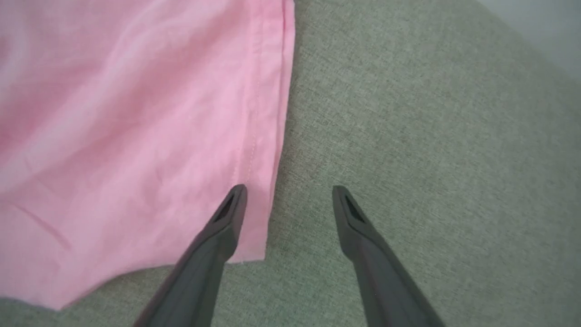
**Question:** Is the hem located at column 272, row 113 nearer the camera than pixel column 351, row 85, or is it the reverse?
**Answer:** hem located at column 272, row 113

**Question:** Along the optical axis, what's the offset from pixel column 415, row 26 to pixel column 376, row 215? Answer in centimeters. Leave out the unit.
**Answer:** -2.8

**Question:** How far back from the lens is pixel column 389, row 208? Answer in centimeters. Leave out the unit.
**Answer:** 13.3

